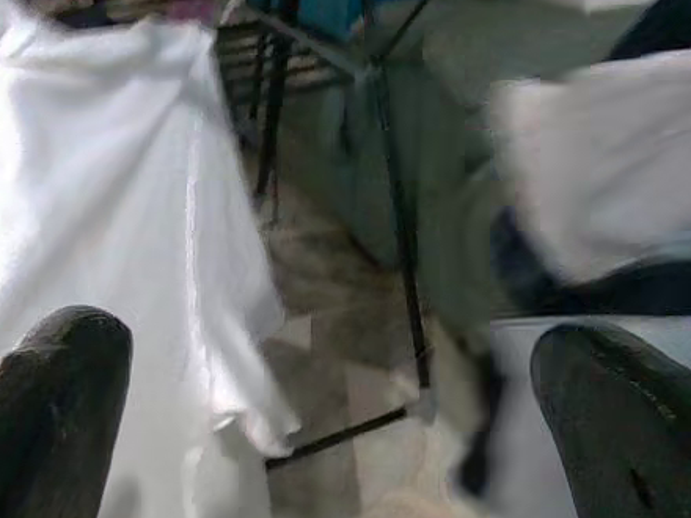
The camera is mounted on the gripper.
The surface at (341,54) is at a depth of 88.9 centimetres.
Between the surface at (341,54) and the surface at (263,35), the distance is 25.1 centimetres.
The straight-line distance between the surface at (187,253) and the surface at (29,399) is 29.6 centimetres.
Between the surface at (187,253) and the surface at (613,397), the more distant from the lens is the surface at (187,253).
From the lens, the surface at (263,35) is about 108.1 centimetres away.
